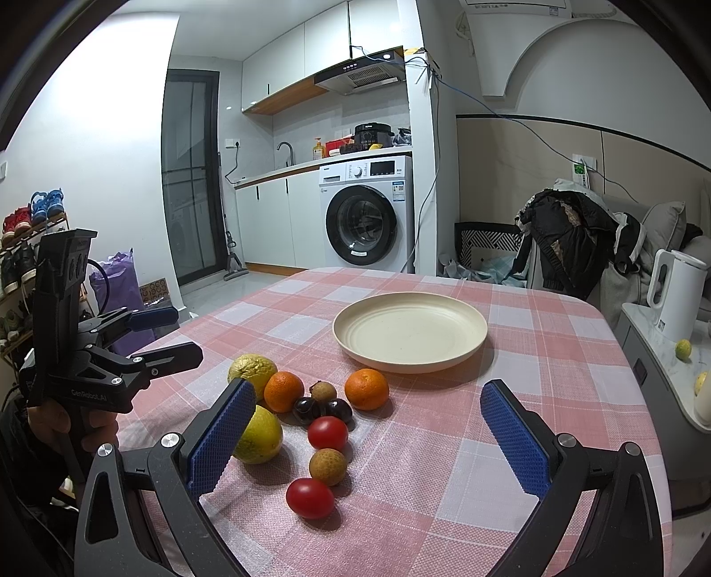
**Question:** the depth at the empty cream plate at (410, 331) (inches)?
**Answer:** Depth: 14.1 in.

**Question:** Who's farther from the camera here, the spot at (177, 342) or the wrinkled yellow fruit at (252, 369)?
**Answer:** Looks like the spot at (177, 342).

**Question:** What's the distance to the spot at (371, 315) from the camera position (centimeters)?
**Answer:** The spot at (371, 315) sits about 40.3 cm away.

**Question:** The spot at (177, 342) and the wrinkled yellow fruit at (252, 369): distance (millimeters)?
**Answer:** Approximately 241 mm.

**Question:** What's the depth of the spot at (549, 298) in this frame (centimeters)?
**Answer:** About 43.4 cm.

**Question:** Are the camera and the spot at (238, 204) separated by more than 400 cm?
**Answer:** no

